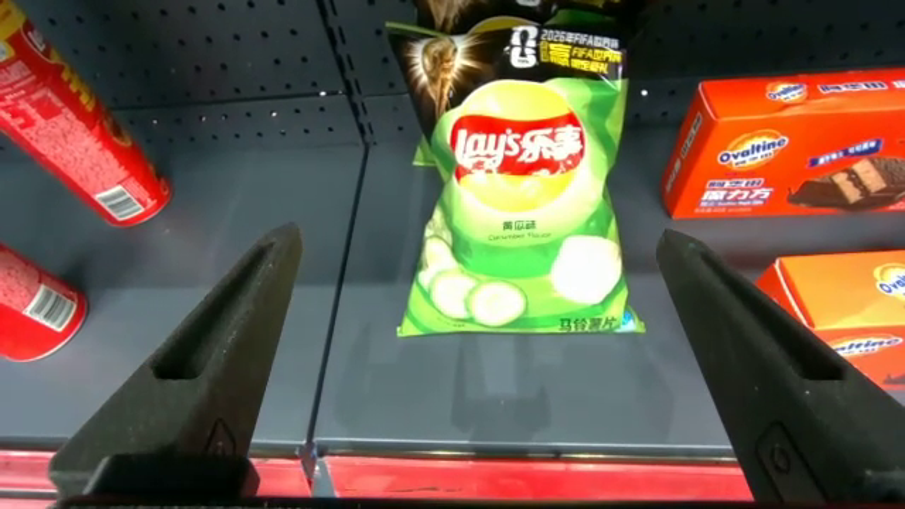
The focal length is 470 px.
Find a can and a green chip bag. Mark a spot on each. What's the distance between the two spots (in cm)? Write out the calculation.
Can: at (58, 122), depth ~ 35.0 cm
Green chip bag: at (516, 86), depth ~ 26.2 cm
Offset across the image ~ 33.6 cm
Depth offset = 35.0 - 26.2 = 8.8 cm
Distance = sqrt(offset across the image**2 + depth offset**2) = sqrt(33.6**2 + 8.8**2) = 34.7 cm
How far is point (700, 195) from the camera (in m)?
0.349
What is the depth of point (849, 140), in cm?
30.7
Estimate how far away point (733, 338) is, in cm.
8.9
